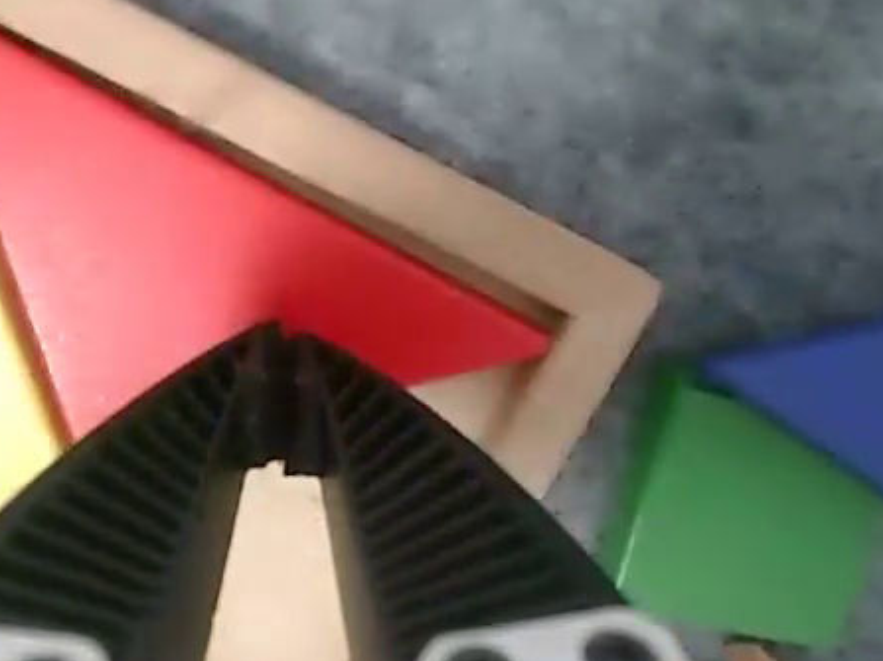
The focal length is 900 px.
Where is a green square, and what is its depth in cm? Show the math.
Pixel: (739, 531)
Endpoints: (629, 478), (866, 561)
Apparent size = sqrt((866 - 629)**2 + (561 - 478)**2) = 251 px
Real size ~ 3.5 cm
Depth = focal length * real size / apparent size = 900 * 3.5 / 251 = 12.5 cm
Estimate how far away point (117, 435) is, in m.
0.10
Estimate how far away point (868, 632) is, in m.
0.14
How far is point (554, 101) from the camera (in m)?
0.13
